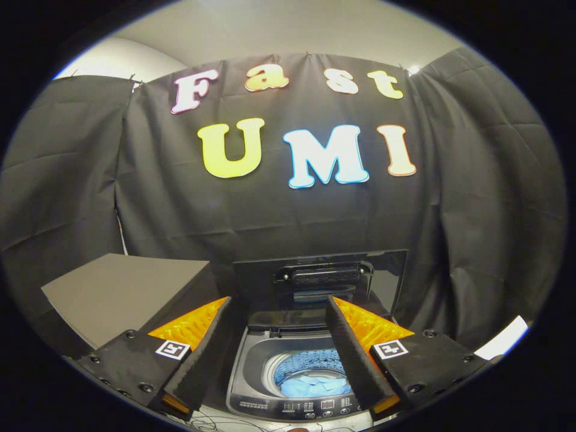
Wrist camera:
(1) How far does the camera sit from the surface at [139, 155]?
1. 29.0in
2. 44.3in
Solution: 1
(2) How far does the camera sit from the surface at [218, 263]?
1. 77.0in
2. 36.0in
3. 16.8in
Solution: 2
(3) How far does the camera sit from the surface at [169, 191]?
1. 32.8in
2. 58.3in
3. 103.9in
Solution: 1
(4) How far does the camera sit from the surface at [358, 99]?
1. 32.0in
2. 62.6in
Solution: 1
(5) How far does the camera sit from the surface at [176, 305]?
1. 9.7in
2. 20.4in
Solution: 1
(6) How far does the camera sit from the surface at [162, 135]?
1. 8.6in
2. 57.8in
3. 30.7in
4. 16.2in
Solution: 3
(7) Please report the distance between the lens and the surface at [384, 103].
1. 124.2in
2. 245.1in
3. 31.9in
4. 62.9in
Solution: 3
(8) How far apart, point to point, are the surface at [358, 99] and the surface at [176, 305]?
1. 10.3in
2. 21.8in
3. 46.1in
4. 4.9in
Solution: 3
